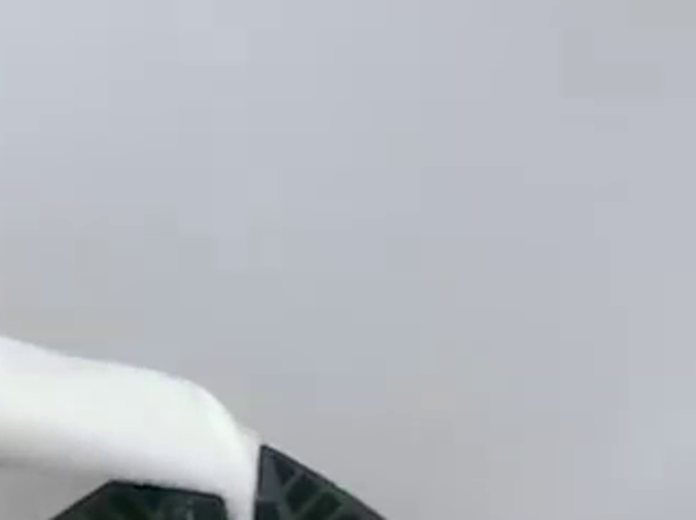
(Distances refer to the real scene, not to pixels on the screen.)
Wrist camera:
The distance of the spot at (521, 167) from the spot at (465, 33) is about 67 mm.
A string stretched from the spot at (441, 68) to the spot at (146, 306) would measure 193 mm.
The spot at (521, 167) has a depth from the camera of 466 mm.
The camera is separated from the spot at (137, 295) by 507 mm.
The spot at (363, 46) and the spot at (395, 204) are 77 mm apart.
The z-distance from the camera to the spot at (441, 68) is 452 mm.
Measured from the camera, the spot at (465, 33) is 445 mm away.
